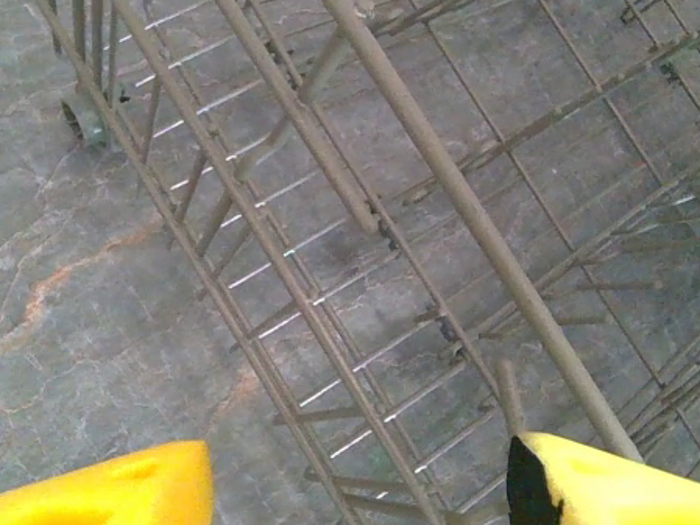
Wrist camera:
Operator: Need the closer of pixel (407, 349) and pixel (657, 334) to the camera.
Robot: Pixel (407, 349).
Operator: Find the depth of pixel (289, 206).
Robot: 0.372 m.
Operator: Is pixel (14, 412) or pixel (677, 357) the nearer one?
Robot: Pixel (14, 412).
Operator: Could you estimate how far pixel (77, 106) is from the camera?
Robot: 0.311 m.
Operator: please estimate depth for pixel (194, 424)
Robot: 0.317 m.
